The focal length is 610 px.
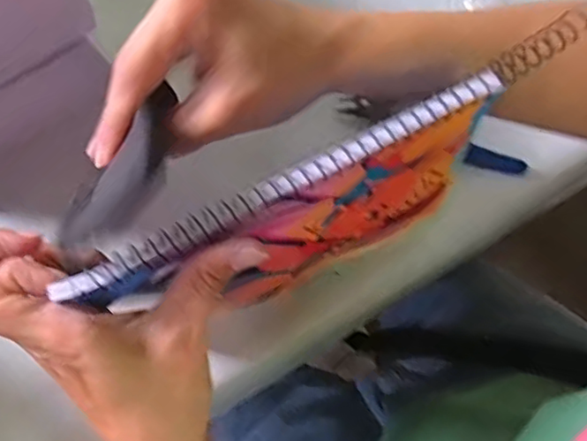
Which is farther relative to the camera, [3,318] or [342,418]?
[342,418]

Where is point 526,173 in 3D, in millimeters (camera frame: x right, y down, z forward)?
(147, -29, 417)

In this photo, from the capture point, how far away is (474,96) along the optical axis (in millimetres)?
260

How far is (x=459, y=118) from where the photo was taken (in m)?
0.266

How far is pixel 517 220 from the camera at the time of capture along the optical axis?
1.436 feet

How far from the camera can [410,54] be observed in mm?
281

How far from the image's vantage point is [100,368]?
0.222 meters

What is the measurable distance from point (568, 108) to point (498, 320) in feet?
0.825

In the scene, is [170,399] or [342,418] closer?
[170,399]

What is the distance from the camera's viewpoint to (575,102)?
1.007 feet

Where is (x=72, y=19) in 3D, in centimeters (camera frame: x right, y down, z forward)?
(-12.9, -11.7, 34.6)

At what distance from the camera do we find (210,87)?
0.250m

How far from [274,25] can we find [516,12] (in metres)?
0.113

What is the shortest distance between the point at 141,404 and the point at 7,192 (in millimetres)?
227

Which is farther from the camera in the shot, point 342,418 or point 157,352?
point 342,418

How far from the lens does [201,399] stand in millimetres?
247

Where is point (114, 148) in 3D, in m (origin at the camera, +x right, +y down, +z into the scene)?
(-0.078, -0.031, 0.256)

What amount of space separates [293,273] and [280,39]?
13.1cm

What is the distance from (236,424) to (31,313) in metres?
0.339

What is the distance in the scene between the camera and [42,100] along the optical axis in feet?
1.326
